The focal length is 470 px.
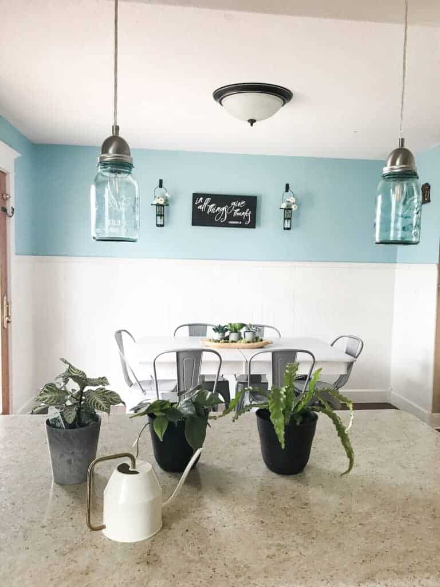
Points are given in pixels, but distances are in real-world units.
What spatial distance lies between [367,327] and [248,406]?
379 centimetres

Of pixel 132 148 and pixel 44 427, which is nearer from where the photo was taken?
pixel 44 427

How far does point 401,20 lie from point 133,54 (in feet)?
4.15

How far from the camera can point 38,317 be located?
14.4 ft

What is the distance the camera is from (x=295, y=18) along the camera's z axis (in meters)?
1.98

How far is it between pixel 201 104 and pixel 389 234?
7.24 ft

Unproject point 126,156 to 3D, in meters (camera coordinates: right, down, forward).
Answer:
(-0.24, -0.35, 1.18)

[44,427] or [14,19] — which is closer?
[44,427]

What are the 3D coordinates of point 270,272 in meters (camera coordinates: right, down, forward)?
(0.49, -0.21, 4.60)

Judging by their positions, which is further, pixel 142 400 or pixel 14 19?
pixel 142 400

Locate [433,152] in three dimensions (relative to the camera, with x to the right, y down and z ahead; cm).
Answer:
(189, -125, 412)

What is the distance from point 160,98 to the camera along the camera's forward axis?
2984mm

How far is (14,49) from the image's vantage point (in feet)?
7.57

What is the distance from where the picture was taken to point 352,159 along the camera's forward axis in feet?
15.1

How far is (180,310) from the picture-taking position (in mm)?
4523

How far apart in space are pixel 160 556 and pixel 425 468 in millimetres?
790

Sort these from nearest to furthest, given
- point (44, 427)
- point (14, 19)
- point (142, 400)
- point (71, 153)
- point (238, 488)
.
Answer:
point (238, 488)
point (44, 427)
point (14, 19)
point (142, 400)
point (71, 153)

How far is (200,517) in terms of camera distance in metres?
1.02

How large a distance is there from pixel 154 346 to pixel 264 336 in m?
1.35

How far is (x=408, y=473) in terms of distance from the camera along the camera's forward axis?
125 cm

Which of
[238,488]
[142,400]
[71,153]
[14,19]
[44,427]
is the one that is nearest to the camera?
[238,488]

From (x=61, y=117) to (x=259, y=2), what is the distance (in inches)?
87.7

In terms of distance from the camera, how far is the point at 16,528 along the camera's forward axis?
963 millimetres
